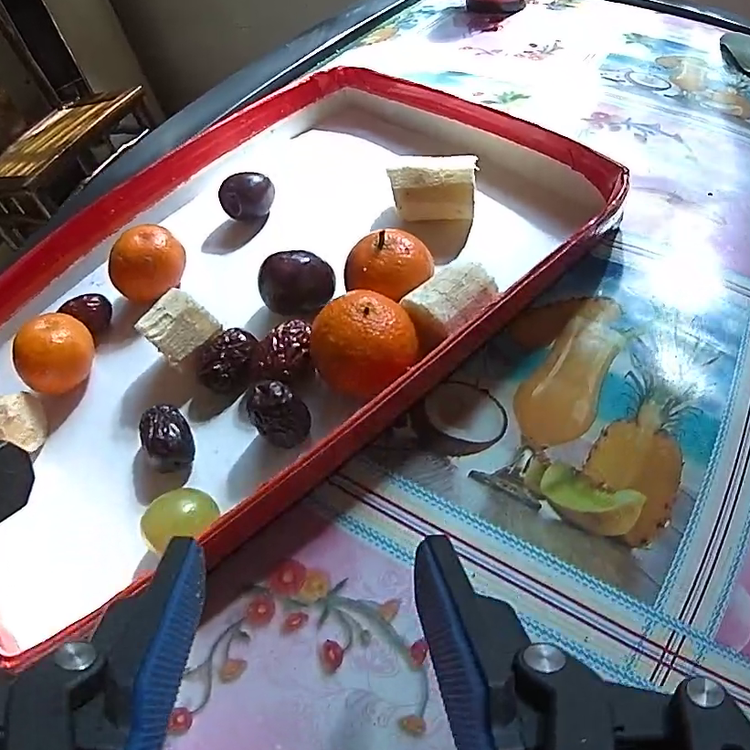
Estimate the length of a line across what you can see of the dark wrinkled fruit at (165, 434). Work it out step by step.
Real size ~ 2.4 cm
Endpoints: (158, 404), (174, 470)
Apparent size = sqrt((174 - 158)**2 + (470 - 404)**2) = 68 px
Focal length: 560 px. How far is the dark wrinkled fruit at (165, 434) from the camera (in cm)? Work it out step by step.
Depth = focal length * real size / apparent size = 560 * 2.4 / 68 = 19.8 cm
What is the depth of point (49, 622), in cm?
17.5
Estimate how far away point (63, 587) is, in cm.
18.1
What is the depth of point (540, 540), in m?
0.150
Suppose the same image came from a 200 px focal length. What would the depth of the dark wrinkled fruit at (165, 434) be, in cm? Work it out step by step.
Depth = focal length * real size / apparent size = 200 * 2.4 / 68 = 7.1 cm
